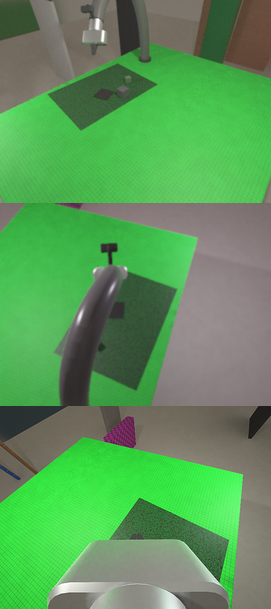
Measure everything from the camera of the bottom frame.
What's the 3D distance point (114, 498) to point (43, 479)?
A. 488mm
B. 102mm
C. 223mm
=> A.
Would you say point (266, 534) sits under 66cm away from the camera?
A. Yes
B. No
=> B.
